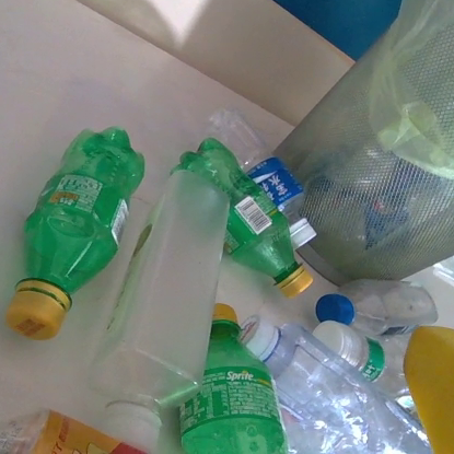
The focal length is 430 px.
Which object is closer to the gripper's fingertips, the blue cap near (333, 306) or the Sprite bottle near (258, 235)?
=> The Sprite bottle.
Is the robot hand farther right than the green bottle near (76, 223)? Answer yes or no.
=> Yes.
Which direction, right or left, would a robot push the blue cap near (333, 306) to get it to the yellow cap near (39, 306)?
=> Left.
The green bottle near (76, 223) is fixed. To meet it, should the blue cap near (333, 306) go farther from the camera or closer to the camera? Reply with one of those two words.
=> Closer.
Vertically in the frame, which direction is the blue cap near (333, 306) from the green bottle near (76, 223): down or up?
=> Down.
